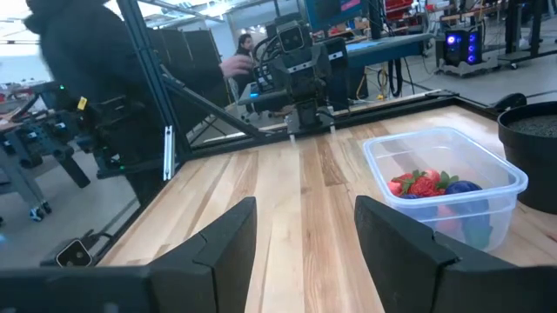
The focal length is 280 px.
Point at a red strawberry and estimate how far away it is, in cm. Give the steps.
Location: (422, 188)
Endpoints: (410, 186), (435, 186)
Size in the image = 435 - 410 = 25 px
Actual size: about 2.9 cm
Distance from the camera = focal length * actual size / size in the image = 280 * 2.9 / 25 = 32.5 cm
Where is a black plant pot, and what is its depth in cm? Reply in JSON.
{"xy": [531, 149], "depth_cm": 29.2}
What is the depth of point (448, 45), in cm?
447.1
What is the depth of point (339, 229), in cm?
37.6
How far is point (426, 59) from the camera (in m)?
5.133
